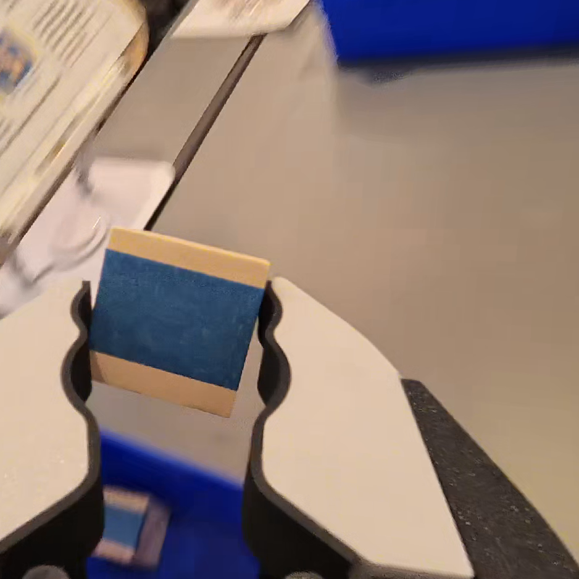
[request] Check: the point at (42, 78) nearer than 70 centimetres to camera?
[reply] Yes.
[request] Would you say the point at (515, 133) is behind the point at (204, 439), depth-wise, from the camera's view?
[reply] Yes.
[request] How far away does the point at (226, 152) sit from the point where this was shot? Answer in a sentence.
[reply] The range from the camera to the point at (226, 152) is 55.7 centimetres.
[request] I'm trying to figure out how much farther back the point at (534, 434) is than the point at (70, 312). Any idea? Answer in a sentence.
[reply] The camera's distance to the point at (534, 434) is greater than its distance to the point at (70, 312) by 23.7 centimetres.
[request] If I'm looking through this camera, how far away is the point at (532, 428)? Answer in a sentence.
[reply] The point at (532, 428) is at a depth of 34.1 centimetres.
